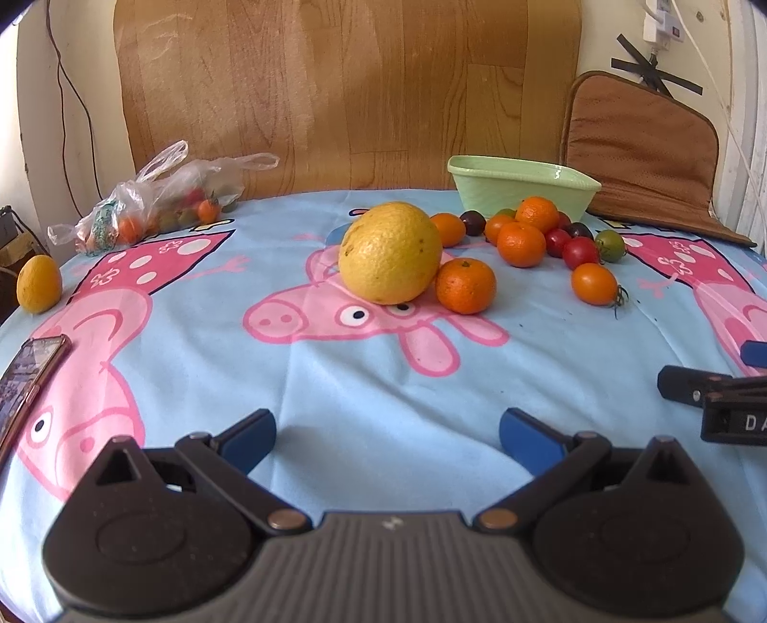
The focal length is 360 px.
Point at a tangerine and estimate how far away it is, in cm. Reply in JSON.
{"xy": [464, 284], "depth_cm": 19.8}
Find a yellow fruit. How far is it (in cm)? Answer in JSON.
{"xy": [389, 254], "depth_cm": 18.8}
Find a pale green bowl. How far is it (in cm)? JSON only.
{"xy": [488, 182], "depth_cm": 32.3}
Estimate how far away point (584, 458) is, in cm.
7.5
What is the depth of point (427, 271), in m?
0.20
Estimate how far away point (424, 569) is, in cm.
4.8
